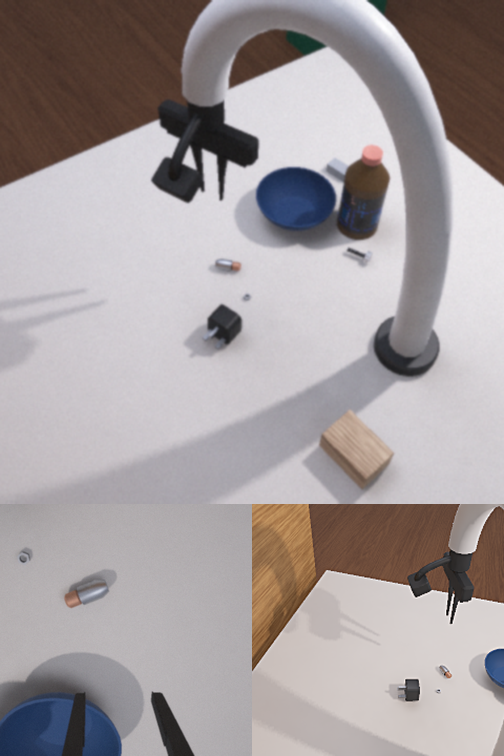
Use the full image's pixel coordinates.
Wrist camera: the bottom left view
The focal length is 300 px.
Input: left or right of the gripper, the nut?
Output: Left
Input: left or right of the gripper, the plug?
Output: Left
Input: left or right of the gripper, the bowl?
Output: Left
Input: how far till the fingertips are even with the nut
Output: 17 cm
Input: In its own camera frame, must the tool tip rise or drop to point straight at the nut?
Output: Up
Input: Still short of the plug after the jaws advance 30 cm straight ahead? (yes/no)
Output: No
